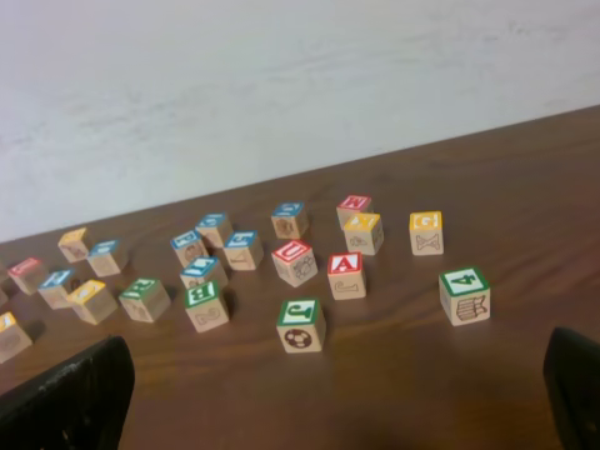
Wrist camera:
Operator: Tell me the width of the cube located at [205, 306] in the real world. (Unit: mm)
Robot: Approx. 32 mm.
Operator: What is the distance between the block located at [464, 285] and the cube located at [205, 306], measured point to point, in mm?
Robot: Approx. 217 mm.
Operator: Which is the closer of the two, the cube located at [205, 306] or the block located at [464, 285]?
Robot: The block.
